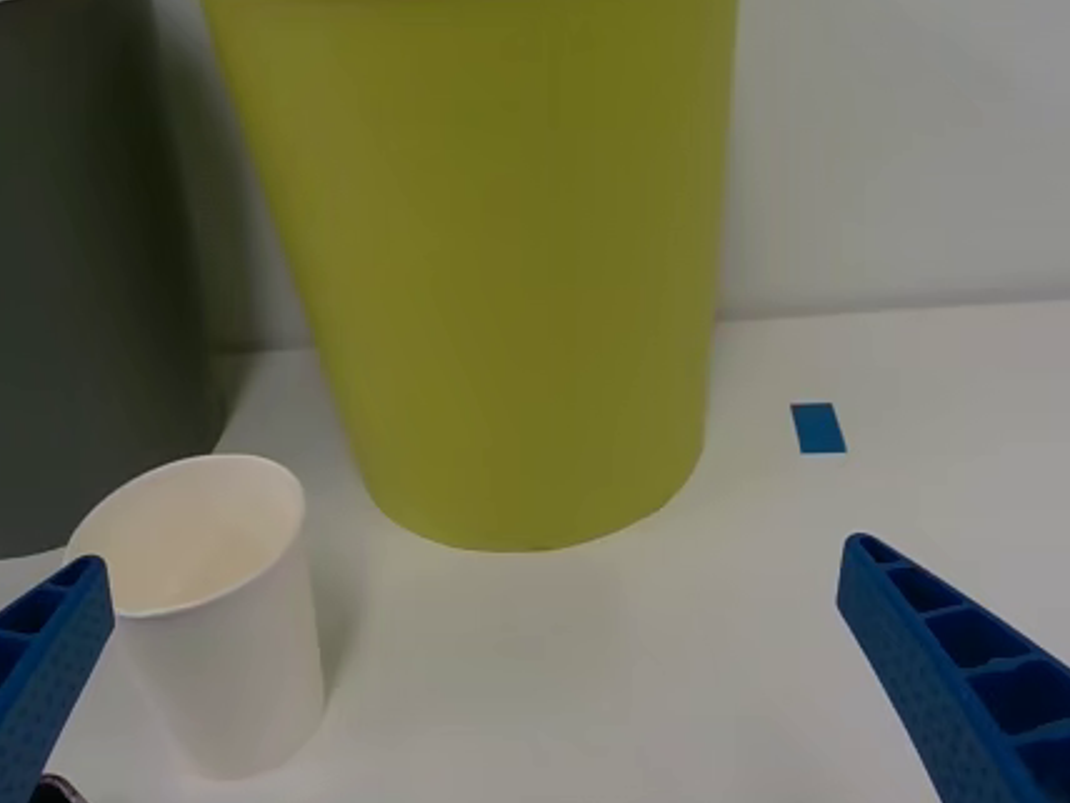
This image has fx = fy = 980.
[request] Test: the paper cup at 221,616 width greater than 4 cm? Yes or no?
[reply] yes
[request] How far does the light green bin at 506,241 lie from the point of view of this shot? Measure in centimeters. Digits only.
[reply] 31.8
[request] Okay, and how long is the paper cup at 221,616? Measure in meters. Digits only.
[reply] 0.100
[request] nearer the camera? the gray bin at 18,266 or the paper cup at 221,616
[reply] paper cup
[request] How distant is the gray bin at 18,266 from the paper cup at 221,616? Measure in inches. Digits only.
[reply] 6.9
